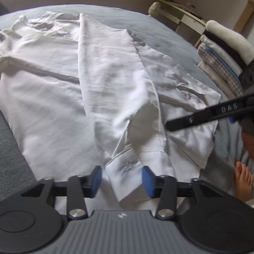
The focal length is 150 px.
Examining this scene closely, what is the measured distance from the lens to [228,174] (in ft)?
0.82

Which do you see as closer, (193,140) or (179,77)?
(193,140)

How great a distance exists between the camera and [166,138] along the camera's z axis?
0.716 ft

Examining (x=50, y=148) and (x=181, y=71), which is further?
(x=181, y=71)

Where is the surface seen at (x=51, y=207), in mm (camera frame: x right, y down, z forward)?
(-35, 38, 57)

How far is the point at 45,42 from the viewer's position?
27.6cm

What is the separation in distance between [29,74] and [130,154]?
208 mm

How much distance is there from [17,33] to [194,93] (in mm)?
494

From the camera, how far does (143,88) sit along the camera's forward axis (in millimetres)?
270

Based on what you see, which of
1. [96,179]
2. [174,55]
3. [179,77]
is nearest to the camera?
[96,179]

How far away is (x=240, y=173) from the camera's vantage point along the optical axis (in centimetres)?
27.4

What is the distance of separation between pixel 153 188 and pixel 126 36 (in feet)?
1.41

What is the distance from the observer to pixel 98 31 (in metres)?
0.38

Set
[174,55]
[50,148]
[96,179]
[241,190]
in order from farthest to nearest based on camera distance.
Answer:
[174,55]
[241,190]
[50,148]
[96,179]

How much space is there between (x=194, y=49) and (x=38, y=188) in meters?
0.90

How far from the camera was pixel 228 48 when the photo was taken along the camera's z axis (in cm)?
36.7

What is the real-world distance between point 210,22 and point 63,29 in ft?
1.57

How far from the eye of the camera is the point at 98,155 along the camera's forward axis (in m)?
0.18

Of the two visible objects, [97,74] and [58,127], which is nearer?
[58,127]

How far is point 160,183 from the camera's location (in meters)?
0.10

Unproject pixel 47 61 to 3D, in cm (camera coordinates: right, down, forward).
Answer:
(-15.0, -12.7, 24.0)

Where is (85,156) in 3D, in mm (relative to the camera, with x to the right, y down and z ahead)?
(-49, 35, 172)

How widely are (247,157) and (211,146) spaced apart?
18.8 cm
